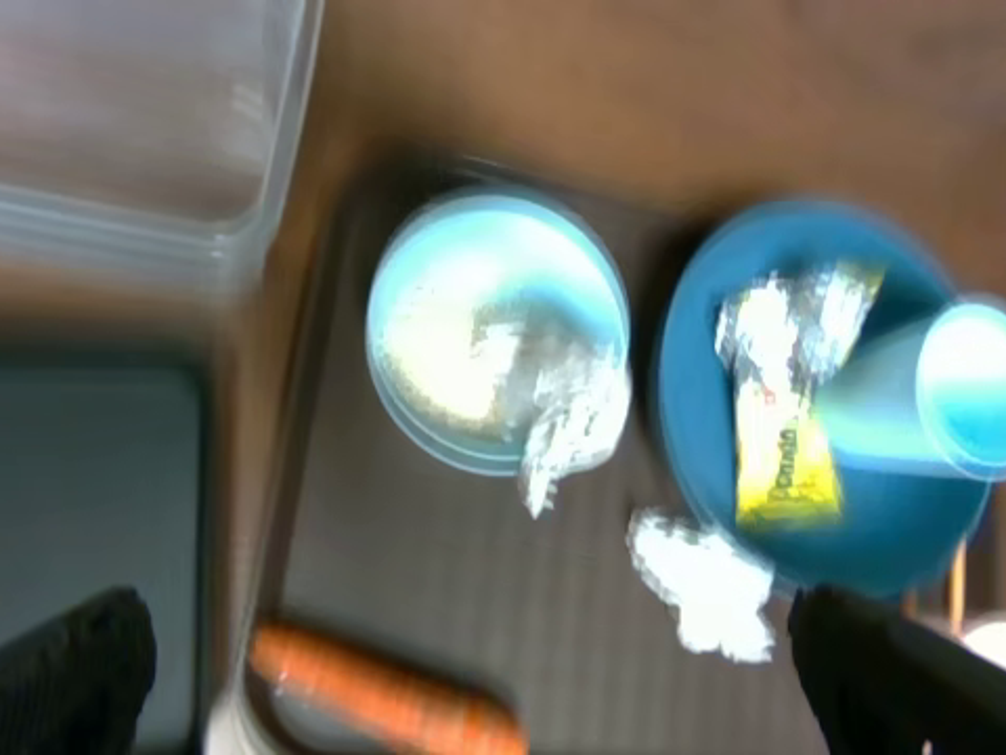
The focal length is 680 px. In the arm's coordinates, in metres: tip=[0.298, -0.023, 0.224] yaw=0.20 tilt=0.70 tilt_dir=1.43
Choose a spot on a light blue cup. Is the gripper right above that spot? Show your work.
Light blue cup: at (512, 242)
Spot straight below the gripper: (329, 546)
Error right in the picture ≈ 0.081 m
Error up in the picture ≈ 0.148 m
Picture right, in the arm's axes = (cos(yaw), sin(yaw)) = (cos(0.20), sin(0.20)) = (0.980, 0.199)
Picture up, in the arm's axes = (-sin(yaw), cos(yaw)) = (-0.199, 0.980)
Move = error right · picture right + error up · picture up = 0.081 · (0.980, 0.199) + 0.148 · (-0.199, 0.980) = (0.050, 0.161) m
Target = tip + move = (0.298, -0.023) + (0.050, 0.161) = (0.348, 0.138) m
Length of the move = √(0.050² + 0.161²) = 0.169 m
Lined up (within 0.02 m)? 0.169 ≥ 0.02, so no
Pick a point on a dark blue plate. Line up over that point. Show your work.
Dark blue plate: at (875, 554)
Spot straight below the gripper: (329, 546)
Error right in the picture ≈ 0.276 m
Error up in the picture ≈ -0.005 m
Picture right, in the arm's axes = (cos(yaw), sin(yaw)) = (cos(0.20), sin(0.20)) = (0.980, 0.199)
Picture up, in the arm's axes = (-sin(yaw), cos(yaw)) = (-0.199, 0.980)
Move = error right · picture right + error up · picture up = 0.276 · (0.980, 0.199) + (-0.005) · (-0.199, 0.980) = (0.271, 0.050) m
Target = tip + move = (0.298, -0.023) + (0.271, 0.050) = (0.569, 0.027) m
Length of the move = √(0.271² + 0.050²) = 0.276 m
Lined up before moving (within 0.02 m)? 0.276 ≥ 0.02, so no
